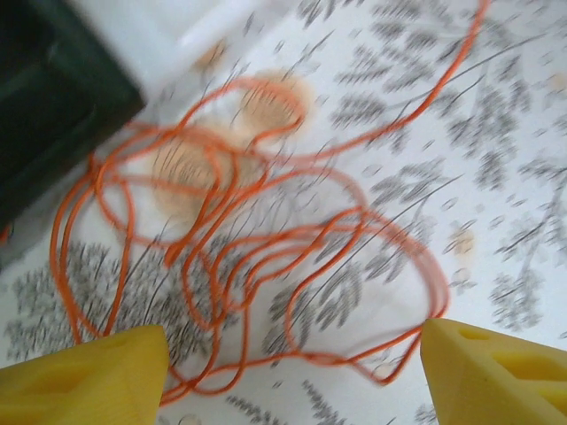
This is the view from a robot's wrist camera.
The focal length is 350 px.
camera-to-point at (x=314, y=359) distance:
12.9 centimetres
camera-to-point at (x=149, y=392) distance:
8.2 centimetres
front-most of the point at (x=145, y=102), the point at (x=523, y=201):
the point at (x=145, y=102)
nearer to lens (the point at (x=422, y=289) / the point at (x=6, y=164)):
the point at (x=6, y=164)
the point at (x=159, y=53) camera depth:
10.3 centimetres
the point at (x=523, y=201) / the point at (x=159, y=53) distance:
15.9 centimetres
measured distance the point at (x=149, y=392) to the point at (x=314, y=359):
6.5 centimetres
